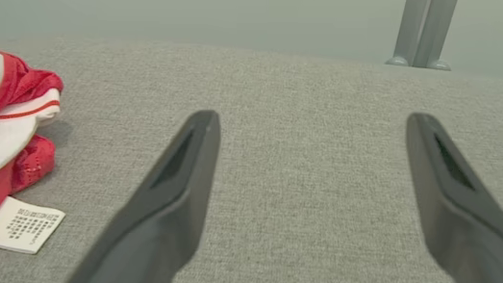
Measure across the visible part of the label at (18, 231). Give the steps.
True size ≈ 2.4 cm
Edge pixels: (13, 250), (26, 203)
Size in pixels = √((26 − 13)² + (250 − 203)²) = 49 px
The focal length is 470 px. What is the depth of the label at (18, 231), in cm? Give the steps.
Depth = focal length × true size ÷ size in pixels = 470 × 2.4 ÷ 49 = 23.0 cm
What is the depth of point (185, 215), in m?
0.082
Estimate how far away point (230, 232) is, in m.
0.239
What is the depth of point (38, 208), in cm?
23.7
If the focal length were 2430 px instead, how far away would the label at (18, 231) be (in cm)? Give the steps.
Depth = focal length × true size ÷ size in pixels = 2430 × 2.4 ÷ 49 = 119.0 cm
